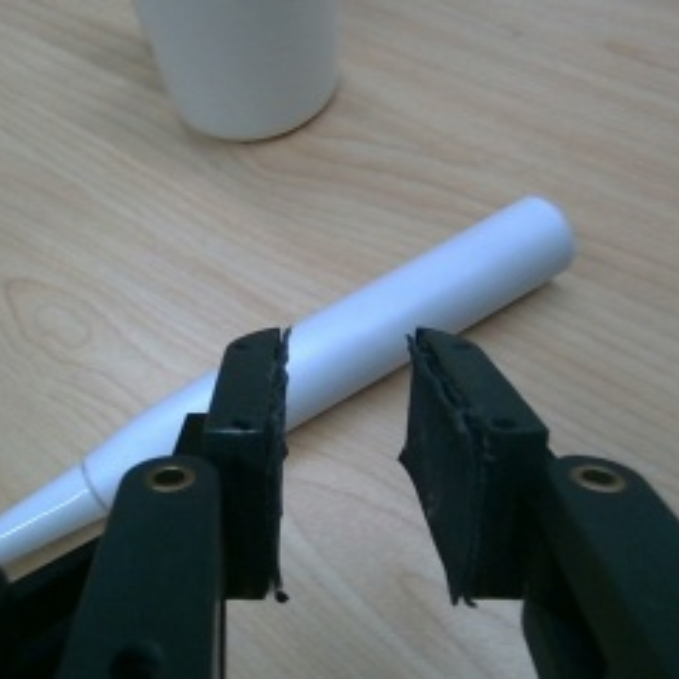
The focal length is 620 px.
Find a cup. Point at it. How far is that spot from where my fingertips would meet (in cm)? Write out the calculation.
Where the fingertips would meet: pixel (344, 374), depth: about 11.2 cm
Cup: pixel (244, 49), depth: about 21.0 cm
Ahead = object depth - fingertip depth = 21.0 - 11.2 = 9.8 cm
Right of the fingertips: about -2.6 cm
Down from the fingertips: about -10.6 cm
Total distance = sqrt(ahead^2 + right^2 + down^2) = sqrt(9.8^2 + (-2.6)^2 + (-10.6)^2) = 14.7 cm
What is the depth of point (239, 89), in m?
0.223
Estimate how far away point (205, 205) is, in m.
0.229
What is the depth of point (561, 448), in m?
0.163
